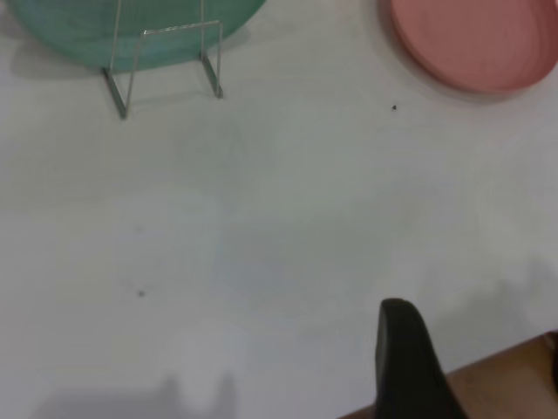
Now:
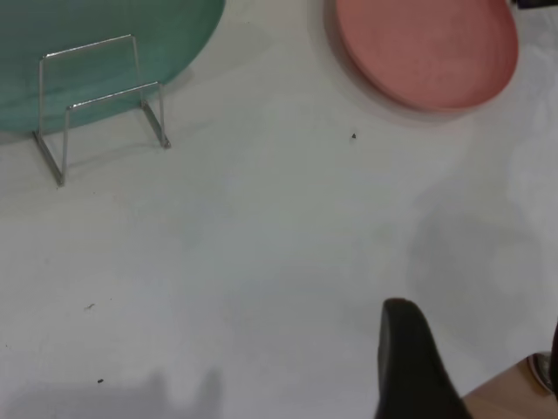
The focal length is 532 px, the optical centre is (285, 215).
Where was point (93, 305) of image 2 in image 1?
[140, 226]
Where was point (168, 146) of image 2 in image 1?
[221, 96]
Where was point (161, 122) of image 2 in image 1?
[217, 73]
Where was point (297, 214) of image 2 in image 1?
[333, 172]
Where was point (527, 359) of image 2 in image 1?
[544, 337]
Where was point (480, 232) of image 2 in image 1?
[510, 212]
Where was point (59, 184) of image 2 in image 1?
[122, 118]
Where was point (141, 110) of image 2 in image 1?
[200, 62]
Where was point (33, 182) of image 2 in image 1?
[99, 112]
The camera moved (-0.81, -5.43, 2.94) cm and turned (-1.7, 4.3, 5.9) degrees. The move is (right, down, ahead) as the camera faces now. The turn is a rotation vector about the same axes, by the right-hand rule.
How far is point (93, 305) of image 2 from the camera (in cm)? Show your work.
Same point in image 1: (140, 226)
Lens distortion: small
Without the rotation = (140, 226) rotated by (1.7, -4.3, -5.9) degrees = (97, 228)
Shift in y = 228 − 305 = -77 px
Pixels from centre = 228 − 215 = 13 px
Depth = (focal length × move down − pixels from centre × move ahead) ÷ shift = (532 × (-5.43) − 13 × 2.94) ÷ (-77) = (-2888.76 − 38.22) ÷ (-77) = -2926.98 ÷ (-77) = 38.0 cm
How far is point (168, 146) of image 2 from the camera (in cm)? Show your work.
Same point in image 1: (221, 96)
Lens distortion: small
Without the rotation = (221, 96) rotated by (1.7, -4.3, -5.9) degrees = (166, 87)
Shift in y = 87 − 146 = -59 px
Pixels from centre = 87 − 215 = -128 px
Depth = (focal length × move down − pixels from centre × move ahead) ÷ shift = (532 × (-5.43) − (-128) × 2.94) ÷ (-59) = (-2888.76 − (-376.32)) ÷ (-59) = -2512.44 ÷ (-59) = 42.6 cm
